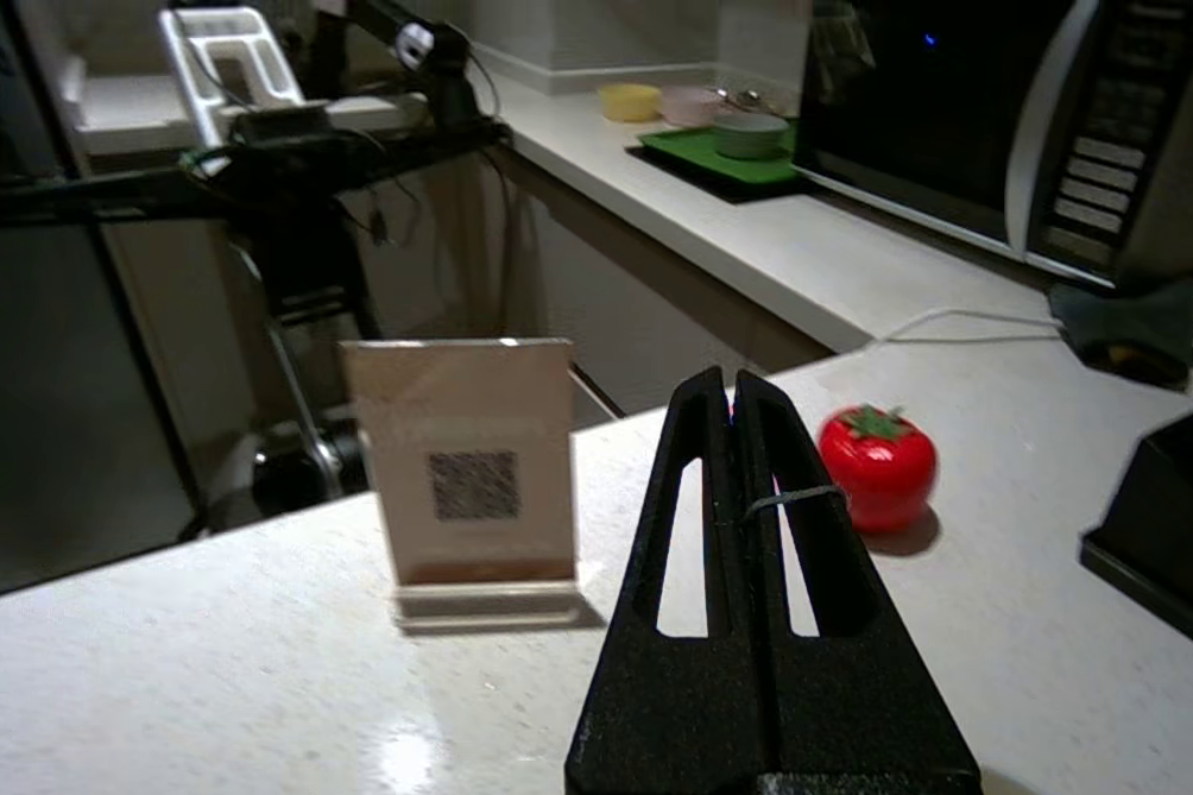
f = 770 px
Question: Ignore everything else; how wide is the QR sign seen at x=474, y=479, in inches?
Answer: Maybe 1.7 inches.

